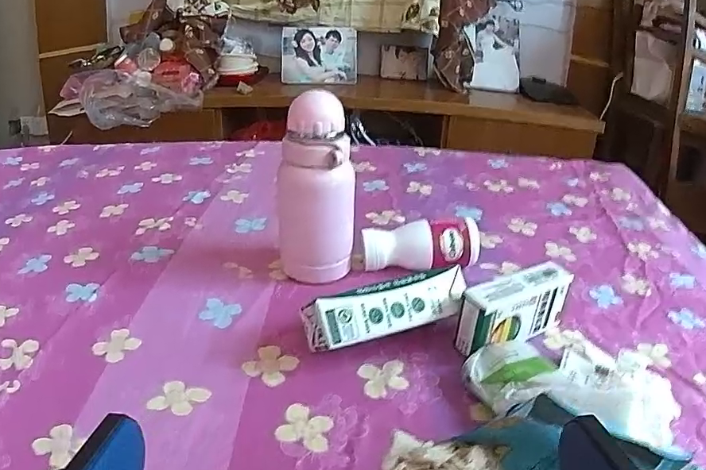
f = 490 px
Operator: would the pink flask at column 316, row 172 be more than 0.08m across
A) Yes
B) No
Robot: B) No
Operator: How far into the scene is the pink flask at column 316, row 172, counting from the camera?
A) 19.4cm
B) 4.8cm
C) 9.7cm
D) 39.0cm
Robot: D) 39.0cm
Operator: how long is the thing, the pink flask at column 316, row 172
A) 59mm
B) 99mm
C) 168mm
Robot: C) 168mm
